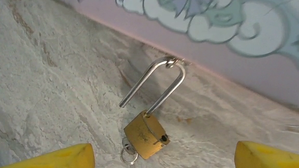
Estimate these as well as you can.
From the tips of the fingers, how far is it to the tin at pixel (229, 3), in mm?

The distance separating the tin at pixel (229, 3) from the fingertips is 70mm.

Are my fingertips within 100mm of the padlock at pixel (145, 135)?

Yes.

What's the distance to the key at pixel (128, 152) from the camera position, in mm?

The depth of the key at pixel (128, 152) is 169mm.

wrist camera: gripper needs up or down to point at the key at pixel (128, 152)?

As shown by the wrist cam, the gripper reaches the key at pixel (128, 152) in aim by moving down.

